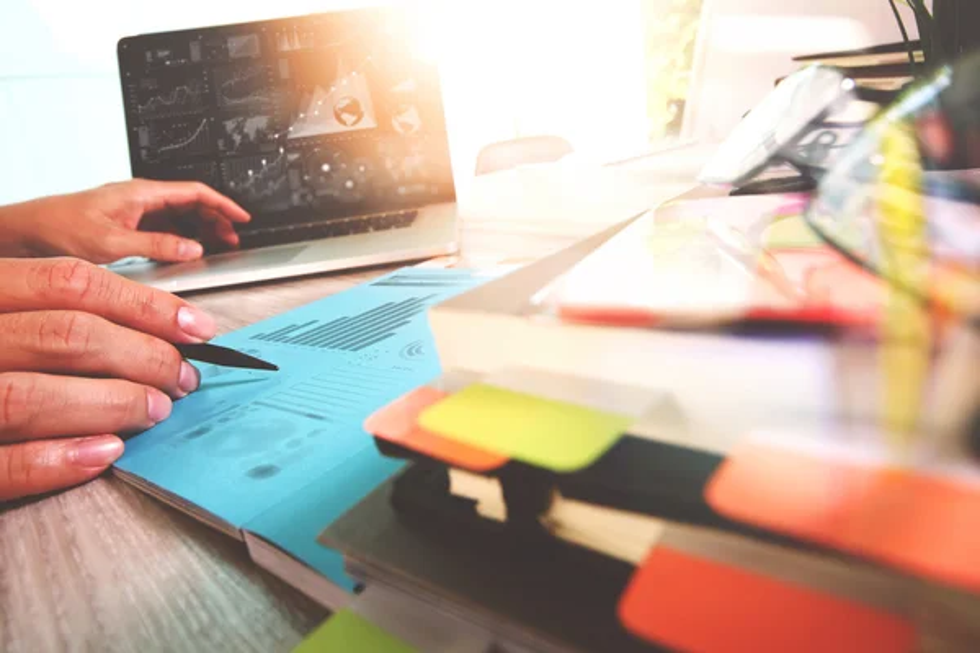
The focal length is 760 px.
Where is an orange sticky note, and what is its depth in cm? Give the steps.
Position in the image: (423, 439)
Endpoints: (381, 408), (497, 467)
Span in the image = sqrt((497 - 381)^2 + (467 - 408)^2) = 130 px
Physical span ≈ 2.9 cm
Depth = focal length * physical span / span in the image = 760 * 2.9 / 130 = 17.0 cm
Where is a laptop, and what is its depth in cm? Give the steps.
Position in the image: (294, 142)
Endpoints: (124, 106), (451, 175)
Span in the image = sqrt((451 - 124)^2 + (175 - 106)^2) = 334 px
Physical span ≈ 27.9 cm
Depth = focal length * physical span / span in the image = 760 * 27.9 / 334 = 63.5 cm
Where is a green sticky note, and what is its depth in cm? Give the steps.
Position in the image: (526, 426)
Endpoints: (423, 412), (616, 439)
Span in the image = sqrt((616 - 423)^2 + (439 - 412)^2) = 195 px
Physical span ≈ 3.9 cm
Depth = focal length * physical span / span in the image = 760 * 3.9 / 195 = 15.2 cm
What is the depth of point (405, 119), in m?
0.64
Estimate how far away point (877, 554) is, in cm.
12.4
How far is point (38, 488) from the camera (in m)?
0.25
